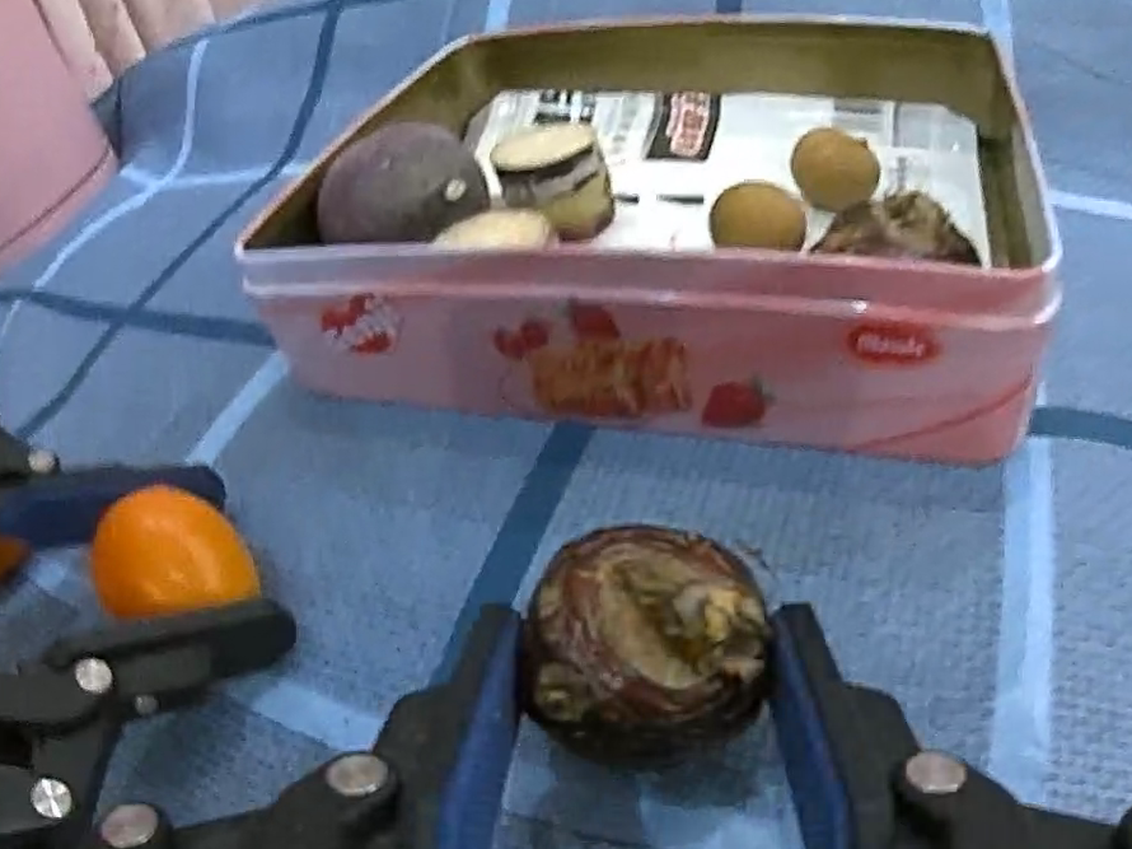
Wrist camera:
- Is the dark wrinkled fruit @ (645, 642)'s width under 2.4 centimetres?
- nope
- For this photo, is the big orange @ (164, 550) or the dark wrinkled fruit @ (645, 642) closer to the camera?
- the dark wrinkled fruit
